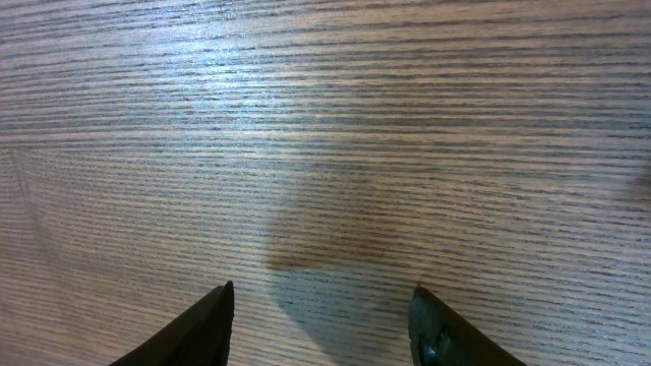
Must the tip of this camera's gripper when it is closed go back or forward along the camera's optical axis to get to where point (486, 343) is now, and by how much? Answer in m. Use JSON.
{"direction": "back", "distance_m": 0.032}

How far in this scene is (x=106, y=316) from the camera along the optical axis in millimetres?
137

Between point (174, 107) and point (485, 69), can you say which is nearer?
point (485, 69)

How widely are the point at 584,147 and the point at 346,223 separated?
2.37 inches

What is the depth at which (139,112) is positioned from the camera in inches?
4.05

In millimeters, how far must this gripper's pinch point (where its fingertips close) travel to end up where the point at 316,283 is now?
10

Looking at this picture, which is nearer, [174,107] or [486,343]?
[486,343]

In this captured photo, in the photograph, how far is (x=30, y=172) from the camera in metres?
0.124

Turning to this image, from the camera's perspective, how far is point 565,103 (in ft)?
0.241

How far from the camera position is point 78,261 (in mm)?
131

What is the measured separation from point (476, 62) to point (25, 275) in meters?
0.191

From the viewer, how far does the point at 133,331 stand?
0.135m

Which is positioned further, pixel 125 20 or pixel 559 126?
pixel 125 20

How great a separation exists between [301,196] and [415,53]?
0.049 meters

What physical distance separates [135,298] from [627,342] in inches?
6.22

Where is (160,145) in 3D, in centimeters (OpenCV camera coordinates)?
(-5.2, -1.1, 10.5)

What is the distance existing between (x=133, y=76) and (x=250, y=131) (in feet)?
0.135

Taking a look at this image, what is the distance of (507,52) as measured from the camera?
0.074 m

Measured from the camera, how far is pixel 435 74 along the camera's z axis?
0.078m

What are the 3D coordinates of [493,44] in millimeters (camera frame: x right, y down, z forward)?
(39, -31, 74)

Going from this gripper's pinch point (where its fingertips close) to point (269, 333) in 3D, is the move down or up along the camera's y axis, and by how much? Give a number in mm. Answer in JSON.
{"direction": "down", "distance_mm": 19}

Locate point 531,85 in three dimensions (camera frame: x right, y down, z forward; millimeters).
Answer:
(47, -22, 74)

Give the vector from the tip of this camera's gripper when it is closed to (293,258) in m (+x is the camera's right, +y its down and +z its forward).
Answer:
(-0.009, -0.011, 0.009)

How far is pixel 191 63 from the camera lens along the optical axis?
0.094 m

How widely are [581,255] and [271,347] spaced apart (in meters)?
0.099
